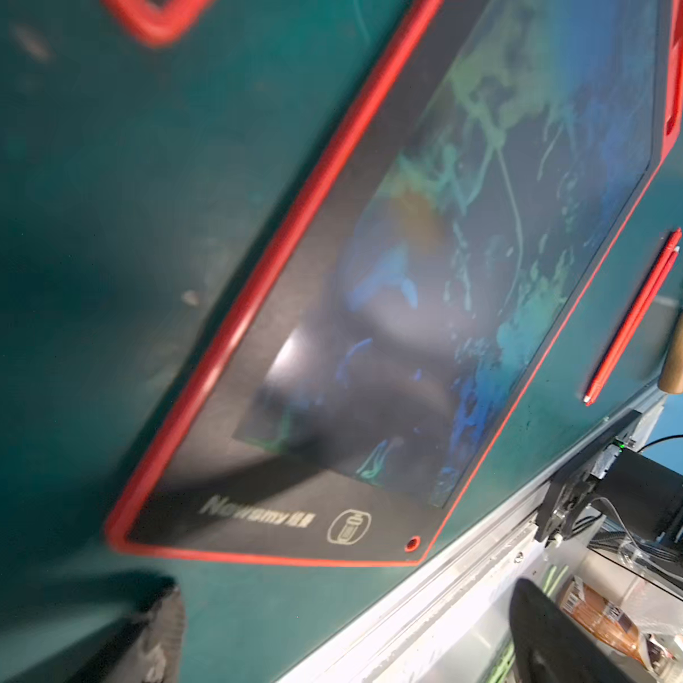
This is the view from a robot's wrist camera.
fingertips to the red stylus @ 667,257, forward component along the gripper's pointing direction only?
184 millimetres
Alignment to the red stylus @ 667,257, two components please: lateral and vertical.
right 204 millimetres; up 37 millimetres
